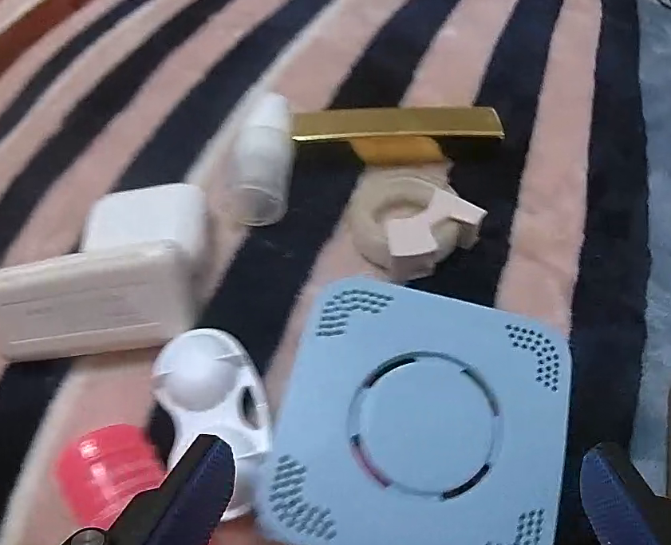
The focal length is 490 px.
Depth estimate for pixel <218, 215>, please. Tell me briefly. Maybe 194 mm.
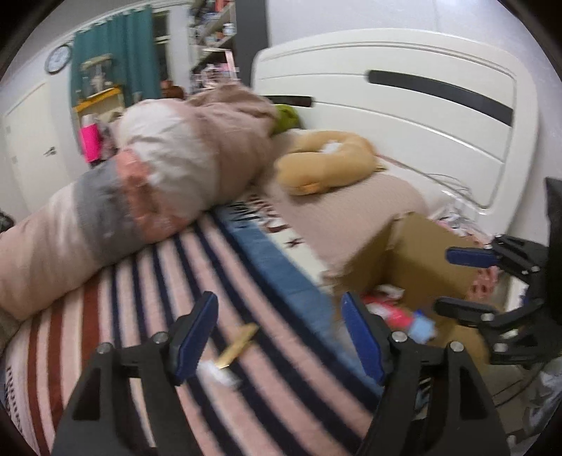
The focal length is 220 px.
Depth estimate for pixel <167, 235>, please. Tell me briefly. Maybe 540 mm.
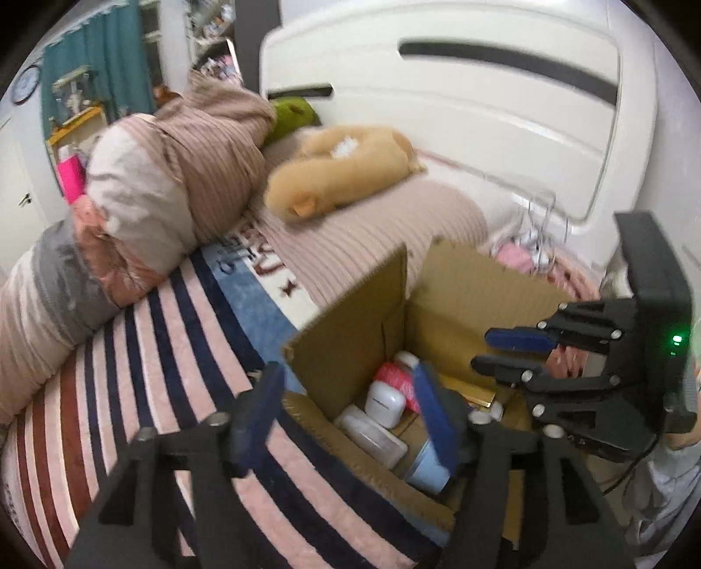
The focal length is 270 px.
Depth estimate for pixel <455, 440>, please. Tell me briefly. Maybe 71 mm.
